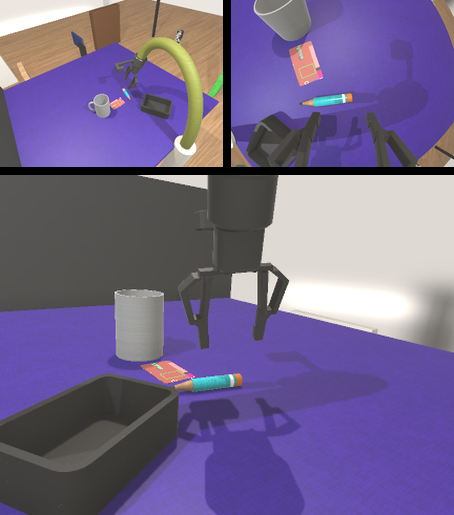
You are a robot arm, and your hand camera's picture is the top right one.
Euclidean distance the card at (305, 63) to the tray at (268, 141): 0.226 m
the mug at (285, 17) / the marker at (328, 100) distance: 0.163 m
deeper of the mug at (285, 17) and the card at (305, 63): the card
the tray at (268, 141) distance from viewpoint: 0.196 m
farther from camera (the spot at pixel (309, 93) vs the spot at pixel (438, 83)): the spot at pixel (438, 83)
